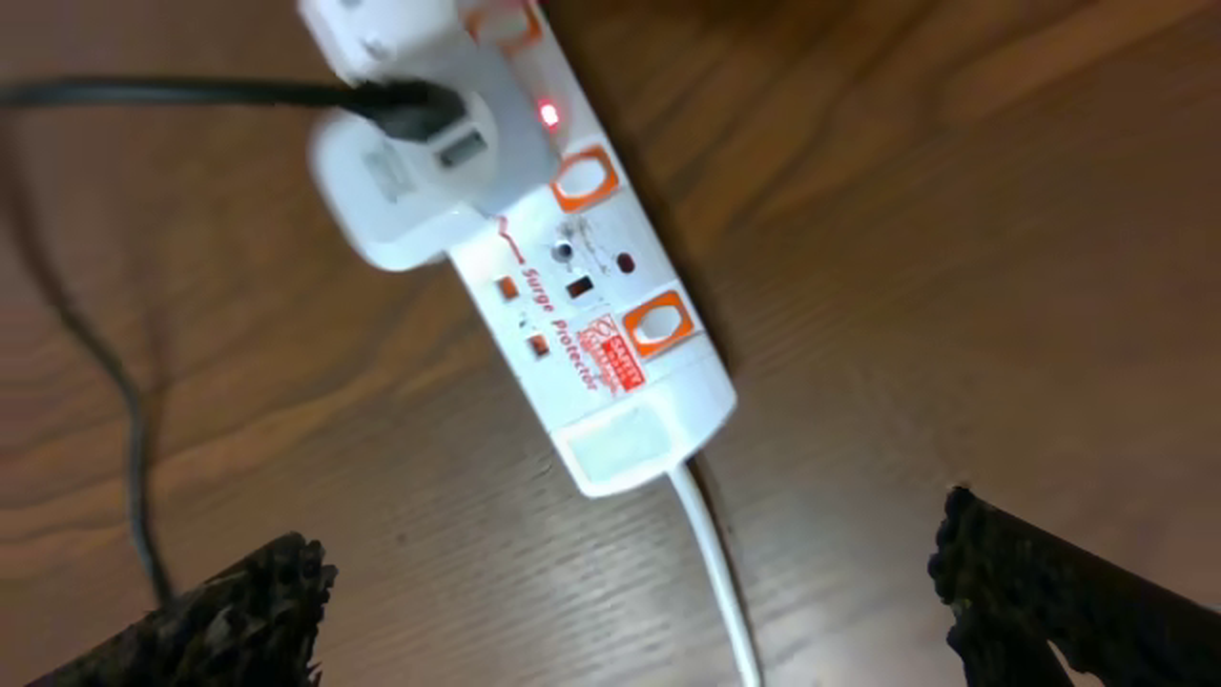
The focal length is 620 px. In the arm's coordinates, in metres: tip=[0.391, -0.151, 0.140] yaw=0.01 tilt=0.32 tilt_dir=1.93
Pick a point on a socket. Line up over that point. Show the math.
Socket: at (601, 325)
Where the gripper would land: (645, 399)
Gap right in the image ≈ -0.016 m
Gap up in the image ≈ 0.024 m
Image right, in the arm's axes = (cos(yaw), sin(yaw)) = (cos(0.01), sin(0.01)) = (1.000, 0.010)
Image up, in the arm's axes = (-sin(yaw), cos(yaw)) = (-0.010, 1.000)
Move = gap right × image right + gap up × image up = -0.016 × (1.000, 0.010) + 0.024 × (-0.010, 1.000) = (-0.016, 0.024) m
Target = tip + move = (0.391, -0.151) + (-0.016, 0.024) = (0.375, -0.127) m
Length of the move = √((-0.016)² + 0.024²) = 0.029 m
Lined up already (within 0.02 m)? 0.029 ≥ 0.02, so no
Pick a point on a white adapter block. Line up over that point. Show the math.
White adapter block: at (405, 174)
Where the gripper would land: (645, 399)
Gap right in the image ≈ -0.066 m
Gap up in the image ≈ 0.070 m
Image right, in the arm's axes = (cos(yaw), sin(yaw)) = (cos(0.01), sin(0.01)) = (1.000, 0.010)
Image up, in the arm's axes = (-sin(yaw), cos(yaw)) = (-0.010, 1.000)
Move = gap right × image right + gap up × image up = -0.066 × (1.000, 0.010) + 0.070 × (-0.010, 1.000) = (-0.067, 0.069) m
Target = tip + move = (0.391, -0.151) + (-0.067, 0.069) = (0.324, -0.082) m
Length of the move = √((-0.067)² + 0.069²) = 0.096 m
Lined up already (within 0.02 m)? 0.096 ≥ 0.02, so no
